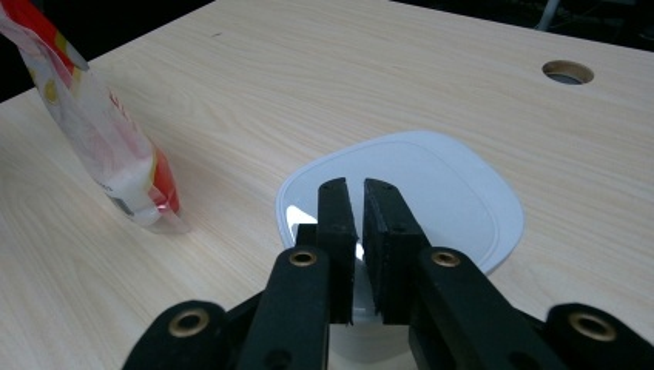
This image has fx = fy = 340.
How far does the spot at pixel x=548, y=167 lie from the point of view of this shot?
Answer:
I'd say 27.9 cm.
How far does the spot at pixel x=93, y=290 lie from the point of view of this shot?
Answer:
I'd say 24.1 cm.
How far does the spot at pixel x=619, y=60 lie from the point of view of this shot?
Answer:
I'd say 37.1 cm.
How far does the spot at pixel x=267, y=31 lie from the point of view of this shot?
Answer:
I'd say 48.6 cm.
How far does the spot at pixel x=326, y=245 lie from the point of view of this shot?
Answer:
I'd say 7.7 cm.
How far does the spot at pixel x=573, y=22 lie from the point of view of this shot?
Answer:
I'd say 158.1 cm.
